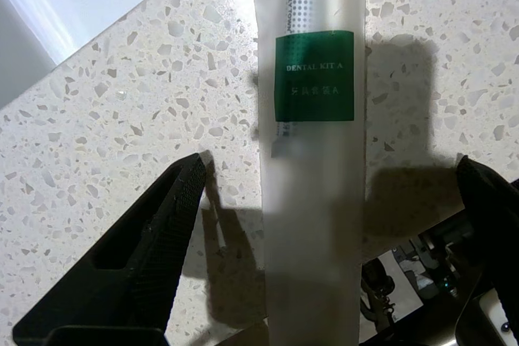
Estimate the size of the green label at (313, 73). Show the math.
Real size ≈ 2.8 cm
Endpoints: (313, 32), (314, 121)
Size in the image = sqrt((314 - 313)^2 + (121 - 32)^2) = 89 px
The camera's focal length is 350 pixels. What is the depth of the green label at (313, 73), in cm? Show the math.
Distance from the camera = focal length * real size / size in the image = 350 * 2.8 / 89 = 11.0 cm
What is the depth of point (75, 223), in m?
0.142
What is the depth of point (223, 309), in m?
0.147
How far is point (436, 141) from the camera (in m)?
0.128
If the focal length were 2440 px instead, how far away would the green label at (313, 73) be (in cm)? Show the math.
Distance from the camera = focal length * real size / size in the image = 2440 * 2.8 / 89 = 76.8 cm
